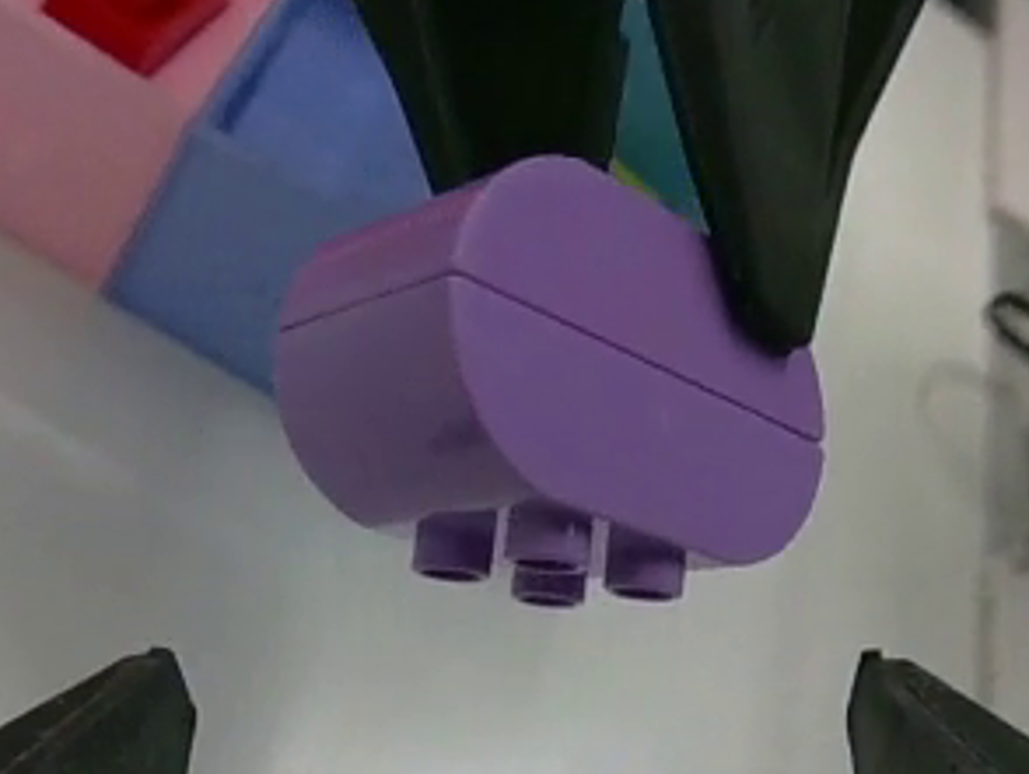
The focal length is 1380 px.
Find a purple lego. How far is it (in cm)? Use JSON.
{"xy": [516, 348], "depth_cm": 13.8}
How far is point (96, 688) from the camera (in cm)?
13.6
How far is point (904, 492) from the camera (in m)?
0.523
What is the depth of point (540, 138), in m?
0.191
